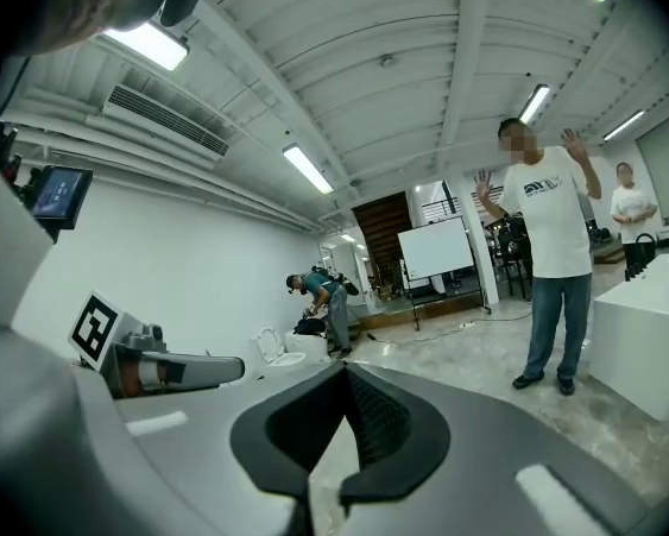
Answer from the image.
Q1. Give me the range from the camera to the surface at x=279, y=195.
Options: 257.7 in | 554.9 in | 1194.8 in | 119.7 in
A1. 119.7 in

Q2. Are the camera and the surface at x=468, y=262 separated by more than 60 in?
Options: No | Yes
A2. Yes

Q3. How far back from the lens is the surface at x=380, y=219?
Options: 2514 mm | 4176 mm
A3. 4176 mm

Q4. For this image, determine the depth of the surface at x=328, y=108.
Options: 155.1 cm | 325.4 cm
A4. 155.1 cm

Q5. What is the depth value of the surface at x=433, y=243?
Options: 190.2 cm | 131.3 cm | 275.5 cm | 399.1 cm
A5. 275.5 cm

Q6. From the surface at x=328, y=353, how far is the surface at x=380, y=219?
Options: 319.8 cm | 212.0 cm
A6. 319.8 cm

